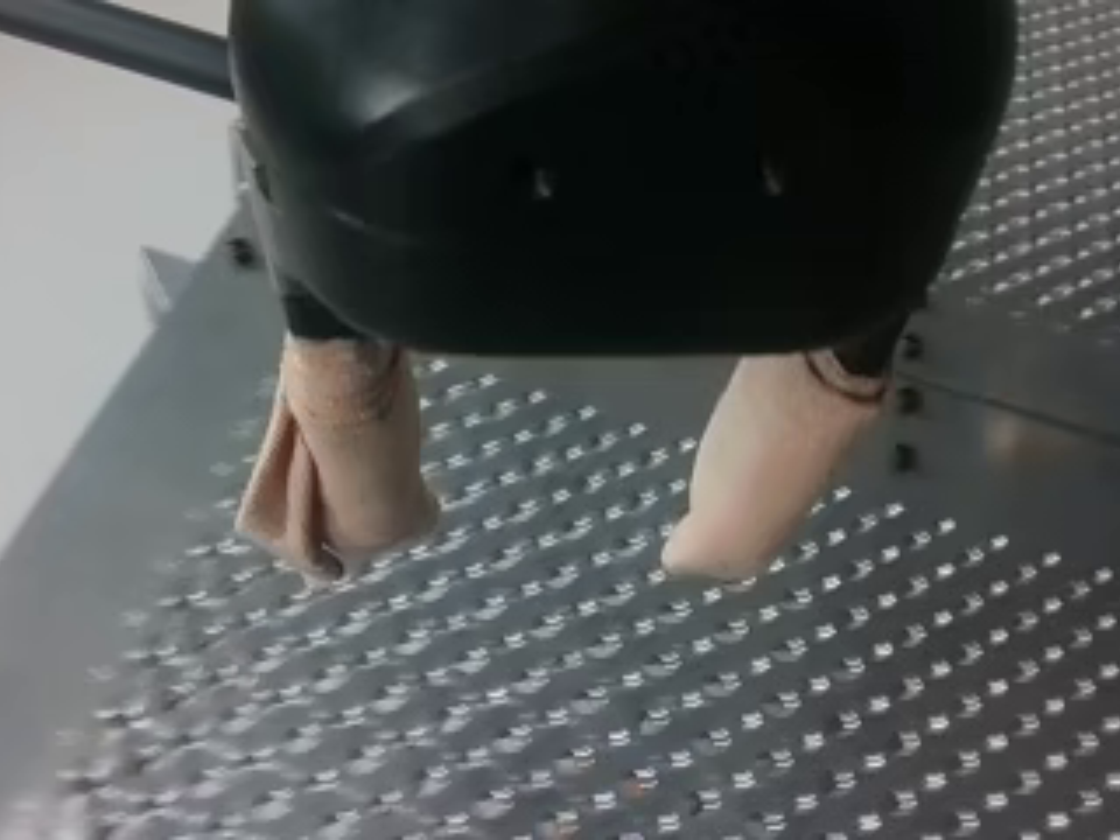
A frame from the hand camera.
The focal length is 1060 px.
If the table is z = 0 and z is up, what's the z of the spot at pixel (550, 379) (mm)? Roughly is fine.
0
